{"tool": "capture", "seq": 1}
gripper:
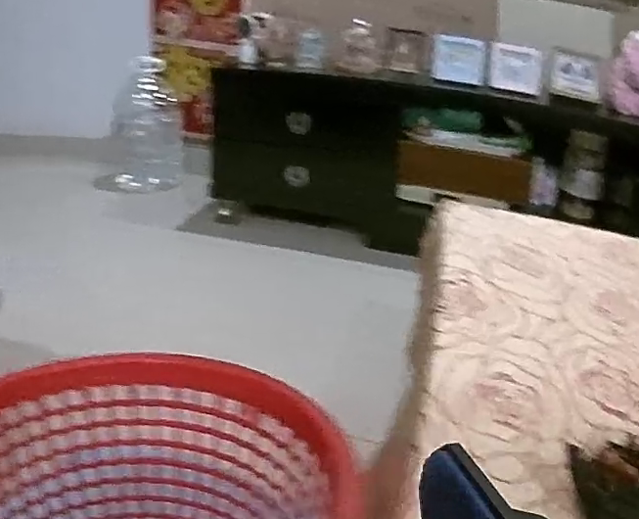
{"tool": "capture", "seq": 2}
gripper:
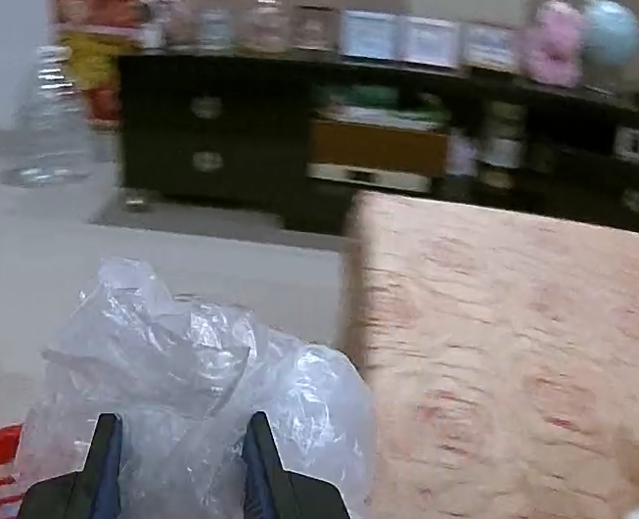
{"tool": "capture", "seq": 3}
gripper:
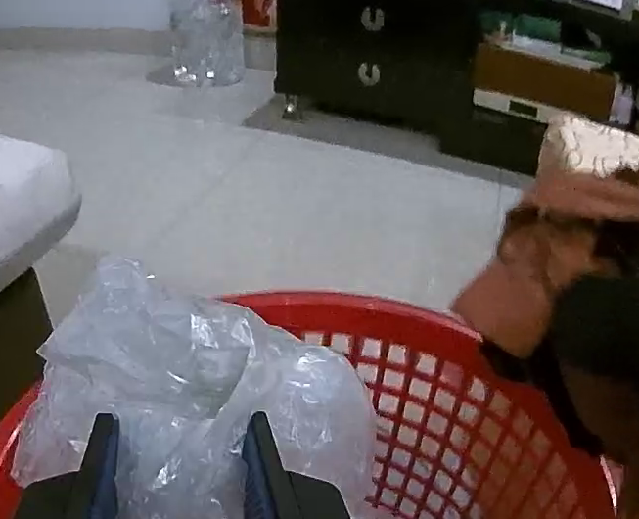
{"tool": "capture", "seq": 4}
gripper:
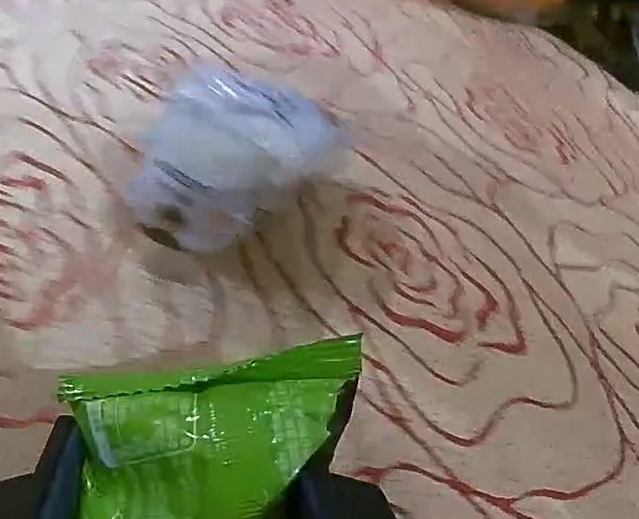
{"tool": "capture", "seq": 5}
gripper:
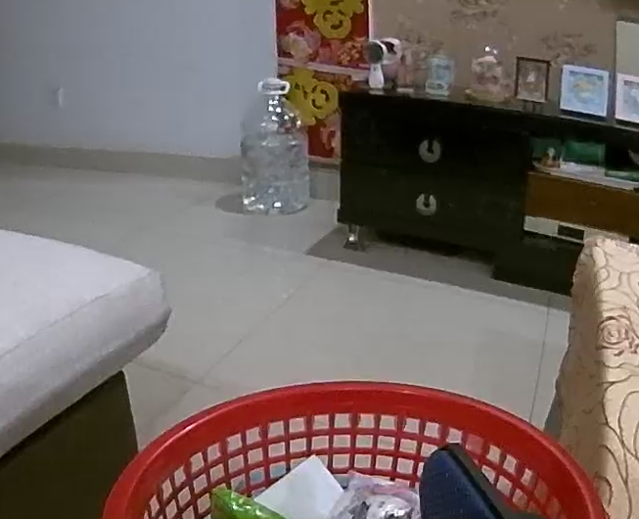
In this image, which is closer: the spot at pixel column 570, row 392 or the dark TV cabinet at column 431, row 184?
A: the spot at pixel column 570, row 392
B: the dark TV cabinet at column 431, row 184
A: the spot at pixel column 570, row 392
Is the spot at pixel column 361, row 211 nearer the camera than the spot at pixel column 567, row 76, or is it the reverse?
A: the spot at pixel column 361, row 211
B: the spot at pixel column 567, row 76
B: the spot at pixel column 567, row 76
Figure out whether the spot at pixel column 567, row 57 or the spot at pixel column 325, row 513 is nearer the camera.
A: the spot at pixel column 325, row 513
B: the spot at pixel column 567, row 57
A: the spot at pixel column 325, row 513
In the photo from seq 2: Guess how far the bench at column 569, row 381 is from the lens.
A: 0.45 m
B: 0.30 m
A: 0.45 m
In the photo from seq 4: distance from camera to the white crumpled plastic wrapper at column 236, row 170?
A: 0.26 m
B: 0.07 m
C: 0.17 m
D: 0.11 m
C: 0.17 m
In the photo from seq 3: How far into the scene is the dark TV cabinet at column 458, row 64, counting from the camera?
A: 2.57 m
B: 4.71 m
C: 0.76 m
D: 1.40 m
D: 1.40 m
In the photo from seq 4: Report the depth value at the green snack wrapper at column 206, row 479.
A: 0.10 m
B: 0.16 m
A: 0.10 m
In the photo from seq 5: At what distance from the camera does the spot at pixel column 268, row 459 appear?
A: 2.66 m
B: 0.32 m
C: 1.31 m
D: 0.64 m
B: 0.32 m
